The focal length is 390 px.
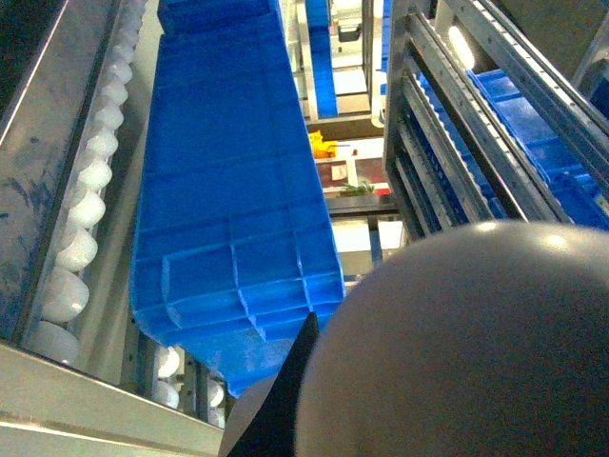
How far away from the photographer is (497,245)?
0.066 meters

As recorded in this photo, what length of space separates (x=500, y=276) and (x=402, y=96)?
4.344ft

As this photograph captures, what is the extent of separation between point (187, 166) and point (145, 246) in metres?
0.090

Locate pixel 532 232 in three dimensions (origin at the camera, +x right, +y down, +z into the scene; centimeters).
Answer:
(3.8, -0.1, 6.6)

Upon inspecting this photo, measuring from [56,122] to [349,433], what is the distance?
0.813 feet

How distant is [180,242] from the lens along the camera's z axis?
300 millimetres

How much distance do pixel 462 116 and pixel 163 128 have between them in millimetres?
681

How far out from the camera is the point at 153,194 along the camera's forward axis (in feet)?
1.101

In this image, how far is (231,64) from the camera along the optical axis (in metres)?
0.453

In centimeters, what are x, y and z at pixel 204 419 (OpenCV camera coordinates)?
(-11.9, 19.8, 41.4)

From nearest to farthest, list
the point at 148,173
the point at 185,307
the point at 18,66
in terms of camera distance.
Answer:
the point at 18,66, the point at 185,307, the point at 148,173

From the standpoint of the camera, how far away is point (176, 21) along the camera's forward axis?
0.528 m

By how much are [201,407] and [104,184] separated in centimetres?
25.7

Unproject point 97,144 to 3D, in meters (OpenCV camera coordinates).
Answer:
(-0.177, -0.077, 0.312)

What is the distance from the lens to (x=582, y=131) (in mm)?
488

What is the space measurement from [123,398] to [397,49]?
116.6cm

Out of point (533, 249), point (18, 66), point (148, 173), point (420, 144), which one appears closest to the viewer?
point (533, 249)

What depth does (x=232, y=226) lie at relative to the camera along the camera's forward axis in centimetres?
30.3

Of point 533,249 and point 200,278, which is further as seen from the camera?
point 200,278

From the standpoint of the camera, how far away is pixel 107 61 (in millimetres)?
384

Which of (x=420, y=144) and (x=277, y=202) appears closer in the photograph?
(x=277, y=202)

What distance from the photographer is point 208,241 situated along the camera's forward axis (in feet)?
0.974

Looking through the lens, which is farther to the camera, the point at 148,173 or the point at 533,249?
the point at 148,173
